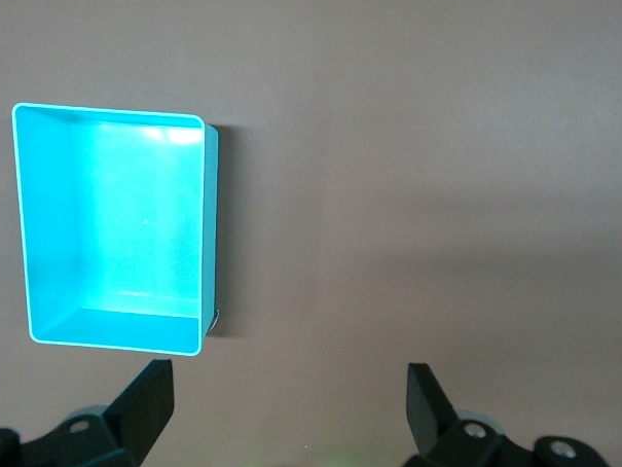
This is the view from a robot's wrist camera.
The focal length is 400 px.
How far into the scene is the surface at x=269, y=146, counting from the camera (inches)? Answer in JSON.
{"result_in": 23.2}
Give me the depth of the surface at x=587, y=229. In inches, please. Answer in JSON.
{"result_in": 23.5}
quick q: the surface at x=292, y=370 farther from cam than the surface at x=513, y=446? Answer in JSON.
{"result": true}
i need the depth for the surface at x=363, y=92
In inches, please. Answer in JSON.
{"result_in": 22.4}
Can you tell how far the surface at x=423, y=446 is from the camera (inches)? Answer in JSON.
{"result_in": 4.9}
